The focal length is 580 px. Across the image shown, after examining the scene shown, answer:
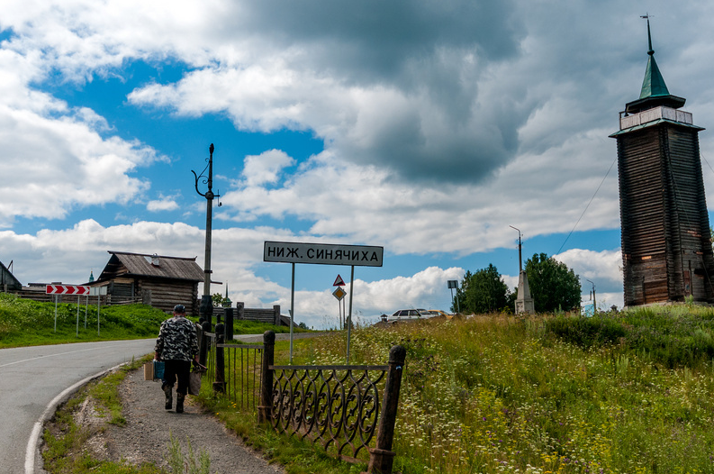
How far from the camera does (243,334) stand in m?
34.1

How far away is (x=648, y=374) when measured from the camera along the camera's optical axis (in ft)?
47.8

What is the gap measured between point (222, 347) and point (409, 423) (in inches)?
179

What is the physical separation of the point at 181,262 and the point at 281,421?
150ft

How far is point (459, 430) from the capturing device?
875 cm

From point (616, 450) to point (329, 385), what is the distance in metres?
4.80

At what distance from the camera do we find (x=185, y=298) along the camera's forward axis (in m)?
49.8

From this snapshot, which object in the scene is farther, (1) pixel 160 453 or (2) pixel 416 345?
(2) pixel 416 345

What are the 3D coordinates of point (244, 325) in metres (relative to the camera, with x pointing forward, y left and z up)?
(41.06, 8.06, -6.37)

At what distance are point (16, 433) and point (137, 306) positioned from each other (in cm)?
3655

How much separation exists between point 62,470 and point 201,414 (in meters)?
3.45

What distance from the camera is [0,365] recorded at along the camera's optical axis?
16517mm

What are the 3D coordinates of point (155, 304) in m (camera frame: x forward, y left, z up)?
(47.50, 16.71, -5.58)

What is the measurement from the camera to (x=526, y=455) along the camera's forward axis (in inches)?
346

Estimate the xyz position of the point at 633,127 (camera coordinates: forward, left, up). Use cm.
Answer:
(3495, -1647, 649)

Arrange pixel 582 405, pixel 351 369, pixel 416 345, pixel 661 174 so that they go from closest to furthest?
pixel 351 369 < pixel 582 405 < pixel 416 345 < pixel 661 174

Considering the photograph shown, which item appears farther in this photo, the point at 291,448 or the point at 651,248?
the point at 651,248

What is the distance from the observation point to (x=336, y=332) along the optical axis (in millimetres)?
20146

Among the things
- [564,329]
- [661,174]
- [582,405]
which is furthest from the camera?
[661,174]

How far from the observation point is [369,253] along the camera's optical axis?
11.2 m

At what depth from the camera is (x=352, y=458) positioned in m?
7.20

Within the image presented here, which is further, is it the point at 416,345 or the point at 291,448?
the point at 416,345

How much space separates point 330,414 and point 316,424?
46cm
